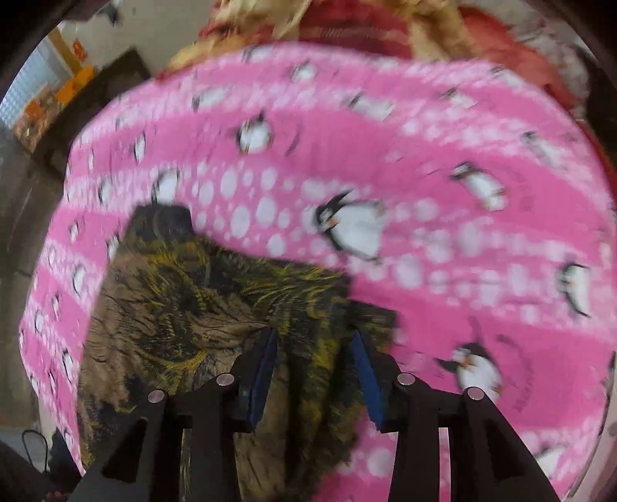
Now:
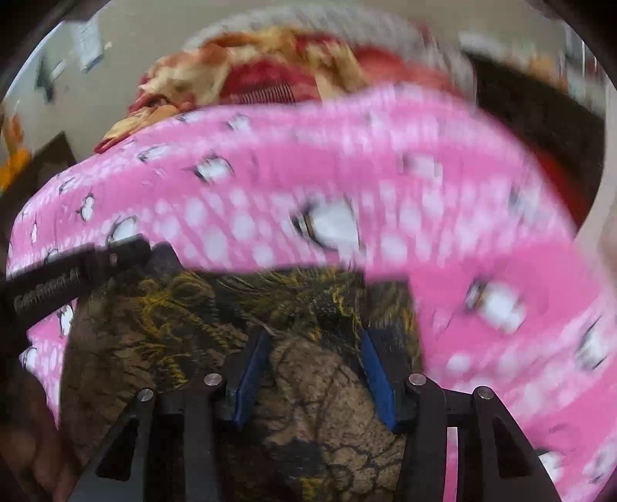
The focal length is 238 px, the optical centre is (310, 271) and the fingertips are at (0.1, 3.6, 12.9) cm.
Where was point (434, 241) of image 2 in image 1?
[452, 282]
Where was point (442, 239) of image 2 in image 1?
[461, 284]
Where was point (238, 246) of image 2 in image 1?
[258, 229]
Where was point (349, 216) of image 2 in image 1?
[374, 220]
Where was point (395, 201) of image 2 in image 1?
[429, 222]
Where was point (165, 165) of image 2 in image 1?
[213, 119]
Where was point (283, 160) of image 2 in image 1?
[328, 141]
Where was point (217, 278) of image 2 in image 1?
[224, 253]
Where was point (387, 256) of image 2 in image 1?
[398, 280]
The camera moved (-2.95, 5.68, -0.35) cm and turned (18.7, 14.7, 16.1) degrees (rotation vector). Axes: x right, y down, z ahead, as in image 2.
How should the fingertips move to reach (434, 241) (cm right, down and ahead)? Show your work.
Same point in image 1: (452, 282)
Lens distortion: noticeable, but triangulation still works here
Without the rotation = (452, 282) rotated by (-18.7, -14.7, -16.1) degrees = (391, 327)
Disparity in y = 327 - 241 = 86 px
Pixels from centre = 327 - 271 = 56 px
Depth = (focal length × move down - pixels from centre × move ahead) / disparity = (238 × 5.68 - 56 × (-0.35)) / 86 = (1351.84 - (-19.6)) / 86 = 1371.44 / 86 = 15.9 cm
Right of the camera ≈ 9.2 cm
Down from the camera ≈ -2.3 cm
From the fingertips = (right, down, depth) - fingertips = (9.2, -2.3, 15.9) - (0.1, 3.6, 12.9) = (9.1, -5.9, 3.0) cm
Between the fingers? no
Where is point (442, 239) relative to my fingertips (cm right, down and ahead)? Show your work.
Same point in image 1: (461, 284)
Lens distortion: noticeable, but triangulation still works here
Without the rotation = (461, 284) rotated by (-18.7, -14.7, -16.1) degrees = (399, 326)
Disparity in y = 326 - 239 = 87 px
Pixels from centre = 326 - 271 = 55 px
Depth = (focal length × move down - pixels from centre × move ahead) / disparity = (238 × 5.68 - 55 × (-0.35)) / 87 = (1351.84 - (-19.25)) / 87 = 1371.09 / 87 = 15.8 cm
Right of the camera ≈ 10.0 cm
Down from the camera ≈ -2.4 cm
From the fingertips = (right, down, depth) - fingertips = (10.0, -2.4, 15.8) - (0.1, 3.6, 12.9) = (9.9, -6.0, 2.9) cm
Between the fingers? no
